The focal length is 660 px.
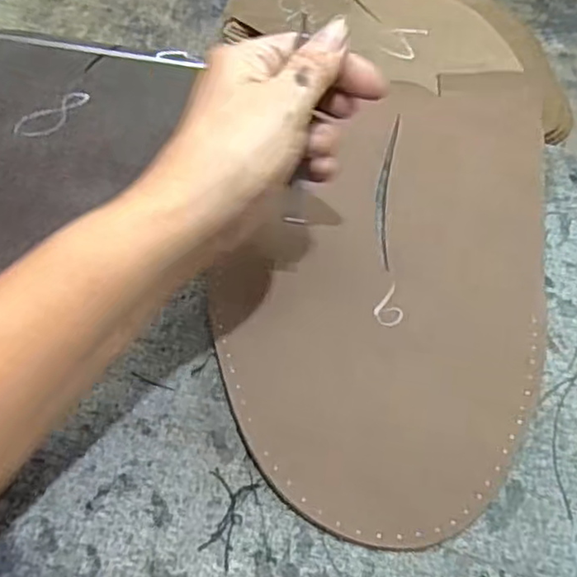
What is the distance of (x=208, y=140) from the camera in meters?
0.229

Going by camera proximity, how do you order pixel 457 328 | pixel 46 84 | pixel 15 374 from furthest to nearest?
pixel 46 84
pixel 457 328
pixel 15 374

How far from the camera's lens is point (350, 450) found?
0.301m

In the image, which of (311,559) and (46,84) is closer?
(311,559)

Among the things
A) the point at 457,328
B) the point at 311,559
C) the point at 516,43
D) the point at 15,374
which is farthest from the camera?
the point at 516,43

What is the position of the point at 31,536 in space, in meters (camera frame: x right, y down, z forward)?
(-0.107, 0.103, 0.273)

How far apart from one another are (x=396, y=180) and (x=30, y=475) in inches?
9.45

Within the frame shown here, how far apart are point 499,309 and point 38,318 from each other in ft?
0.722

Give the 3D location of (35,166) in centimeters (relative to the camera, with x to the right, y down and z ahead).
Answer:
(-13.8, -6.7, 34.0)

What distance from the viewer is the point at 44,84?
366 mm

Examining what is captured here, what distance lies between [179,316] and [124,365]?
3.7 cm

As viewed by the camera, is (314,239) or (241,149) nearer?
(241,149)

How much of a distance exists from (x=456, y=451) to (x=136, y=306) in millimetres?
157

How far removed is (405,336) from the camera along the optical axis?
329mm

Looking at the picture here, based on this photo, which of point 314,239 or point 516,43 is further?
point 516,43

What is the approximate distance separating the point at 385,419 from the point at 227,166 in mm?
145

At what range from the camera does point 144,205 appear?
0.228 m

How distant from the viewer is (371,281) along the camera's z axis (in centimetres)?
34.4

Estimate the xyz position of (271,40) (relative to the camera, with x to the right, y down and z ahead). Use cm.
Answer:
(-0.7, -10.2, 26.3)

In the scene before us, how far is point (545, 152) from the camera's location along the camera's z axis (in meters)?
0.386

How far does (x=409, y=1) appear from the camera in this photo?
52.6cm

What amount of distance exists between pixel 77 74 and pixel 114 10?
0.784 ft

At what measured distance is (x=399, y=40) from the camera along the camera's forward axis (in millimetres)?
506
